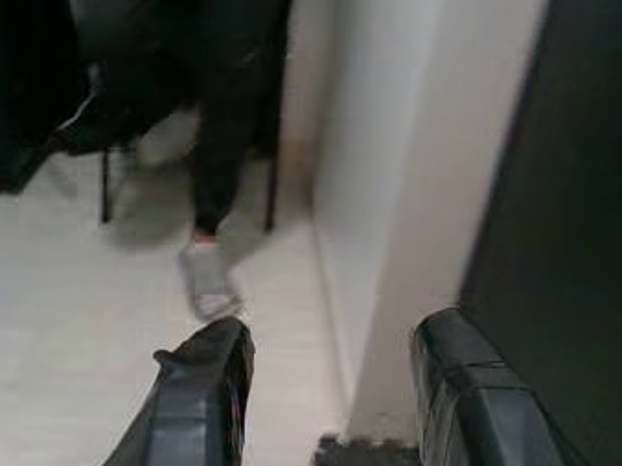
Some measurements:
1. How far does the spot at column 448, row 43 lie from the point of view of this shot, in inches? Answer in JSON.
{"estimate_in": 34}
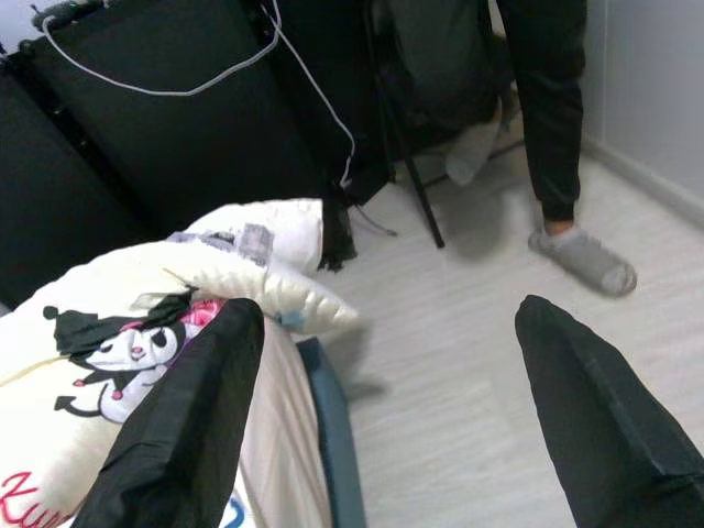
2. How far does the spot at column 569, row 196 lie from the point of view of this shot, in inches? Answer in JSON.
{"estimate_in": 37}
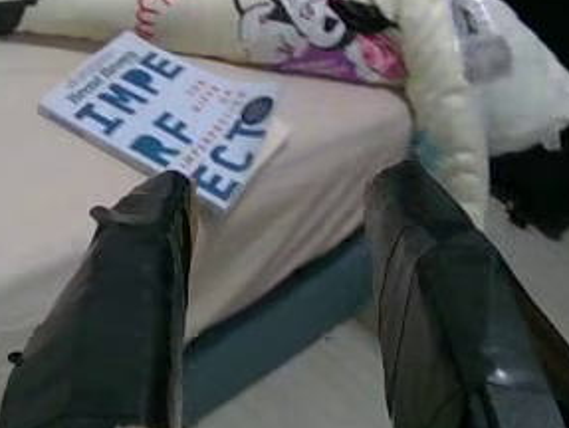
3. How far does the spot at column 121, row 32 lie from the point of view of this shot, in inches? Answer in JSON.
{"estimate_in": 30}
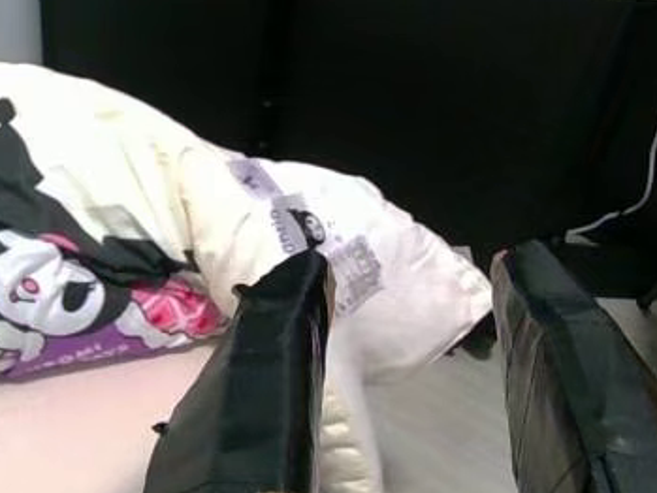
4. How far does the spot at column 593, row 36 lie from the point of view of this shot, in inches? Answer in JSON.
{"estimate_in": 33}
